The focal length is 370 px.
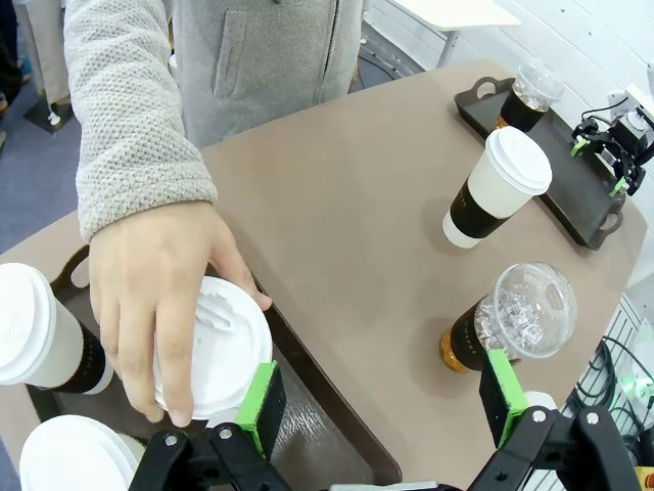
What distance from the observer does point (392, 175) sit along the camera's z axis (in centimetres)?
53.2

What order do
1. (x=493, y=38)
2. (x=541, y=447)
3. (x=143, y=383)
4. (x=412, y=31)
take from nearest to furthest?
(x=541, y=447), (x=143, y=383), (x=493, y=38), (x=412, y=31)

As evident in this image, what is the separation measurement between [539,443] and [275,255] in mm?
381

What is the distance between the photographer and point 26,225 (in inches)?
49.22

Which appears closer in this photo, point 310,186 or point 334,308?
point 334,308

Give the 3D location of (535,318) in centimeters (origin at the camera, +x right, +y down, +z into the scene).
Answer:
(18.1, 5.9, 28.3)

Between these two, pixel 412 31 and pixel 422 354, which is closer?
pixel 422 354

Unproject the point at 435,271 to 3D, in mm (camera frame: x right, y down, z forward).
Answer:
(142, 27, 469)

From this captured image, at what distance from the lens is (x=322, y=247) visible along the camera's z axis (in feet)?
1.496

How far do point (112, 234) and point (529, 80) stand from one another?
62.2 centimetres

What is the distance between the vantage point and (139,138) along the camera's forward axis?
23.1 cm

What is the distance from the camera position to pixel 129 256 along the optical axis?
213mm

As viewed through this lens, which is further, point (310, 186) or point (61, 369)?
point (310, 186)

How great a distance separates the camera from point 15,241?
1.205 metres

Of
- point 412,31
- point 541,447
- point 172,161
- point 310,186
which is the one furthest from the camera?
point 412,31

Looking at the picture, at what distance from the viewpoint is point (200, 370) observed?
23.0 cm

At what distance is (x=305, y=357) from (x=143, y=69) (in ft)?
1.008

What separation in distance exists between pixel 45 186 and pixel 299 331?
5.363 feet

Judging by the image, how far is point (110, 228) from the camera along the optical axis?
0.220m

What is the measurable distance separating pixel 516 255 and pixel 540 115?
259mm

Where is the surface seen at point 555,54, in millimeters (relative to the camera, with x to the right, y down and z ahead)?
(1009, -865, 1252)

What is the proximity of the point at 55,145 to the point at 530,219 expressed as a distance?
198.8 cm

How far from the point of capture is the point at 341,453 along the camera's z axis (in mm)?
344
